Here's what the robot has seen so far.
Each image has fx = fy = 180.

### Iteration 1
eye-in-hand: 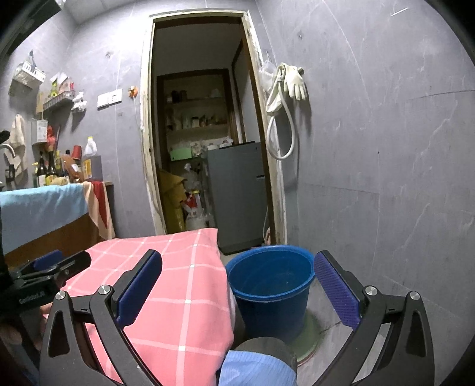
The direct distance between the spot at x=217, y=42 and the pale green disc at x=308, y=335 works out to 244cm.
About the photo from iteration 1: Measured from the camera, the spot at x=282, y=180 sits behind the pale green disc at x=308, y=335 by 60cm.

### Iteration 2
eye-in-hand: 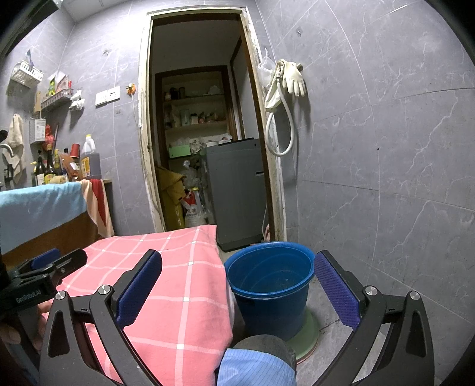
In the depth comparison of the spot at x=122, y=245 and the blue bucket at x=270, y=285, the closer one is the spot at x=122, y=245.
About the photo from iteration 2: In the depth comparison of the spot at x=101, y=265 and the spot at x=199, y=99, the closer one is the spot at x=101, y=265.

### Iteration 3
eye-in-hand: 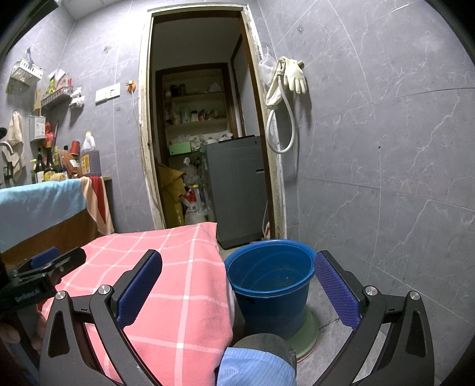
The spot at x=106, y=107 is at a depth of 76cm.
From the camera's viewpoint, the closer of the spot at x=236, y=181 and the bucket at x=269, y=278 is the bucket at x=269, y=278.
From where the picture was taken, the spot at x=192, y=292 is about 29cm away.
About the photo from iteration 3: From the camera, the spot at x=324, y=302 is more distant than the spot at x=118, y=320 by 57cm.
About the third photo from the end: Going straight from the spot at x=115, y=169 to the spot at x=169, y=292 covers 84cm.
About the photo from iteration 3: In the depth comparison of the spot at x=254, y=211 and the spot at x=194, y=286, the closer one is the spot at x=194, y=286.
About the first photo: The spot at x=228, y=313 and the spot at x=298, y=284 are 36cm apart.
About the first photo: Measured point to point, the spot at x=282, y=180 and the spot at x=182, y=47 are 182cm apart.
